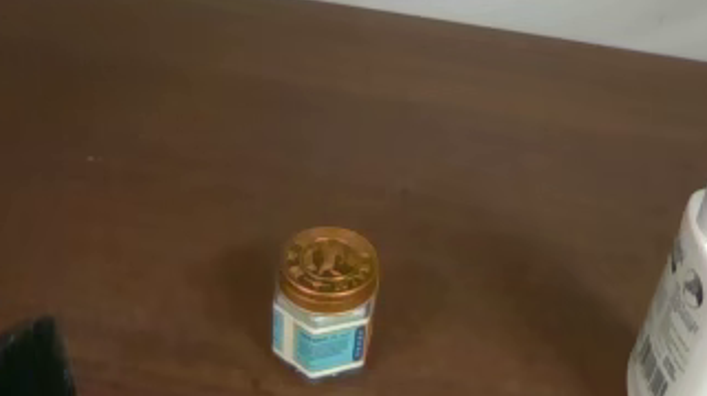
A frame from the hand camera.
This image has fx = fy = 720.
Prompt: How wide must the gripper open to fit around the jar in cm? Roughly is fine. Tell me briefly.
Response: Maybe 4 centimeters.

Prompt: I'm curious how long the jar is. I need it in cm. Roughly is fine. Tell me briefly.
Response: Approximately 6 centimeters.

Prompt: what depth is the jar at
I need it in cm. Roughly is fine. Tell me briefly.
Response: I'd estimate 28 centimeters.

